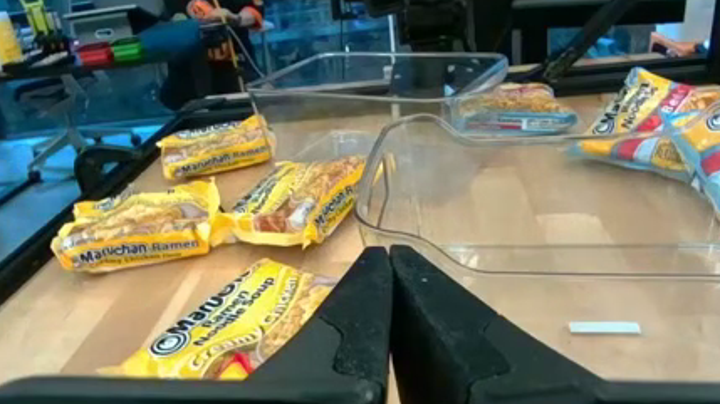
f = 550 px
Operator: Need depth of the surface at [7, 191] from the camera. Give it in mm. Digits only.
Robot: 3048
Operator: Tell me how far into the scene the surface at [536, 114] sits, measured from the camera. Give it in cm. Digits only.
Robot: 59.8
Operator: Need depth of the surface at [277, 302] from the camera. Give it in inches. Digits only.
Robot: 13.1
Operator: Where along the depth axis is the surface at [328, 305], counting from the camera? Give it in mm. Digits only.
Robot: 78
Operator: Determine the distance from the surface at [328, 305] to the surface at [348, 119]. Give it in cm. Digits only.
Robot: 46.8
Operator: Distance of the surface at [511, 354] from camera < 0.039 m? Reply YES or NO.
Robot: NO
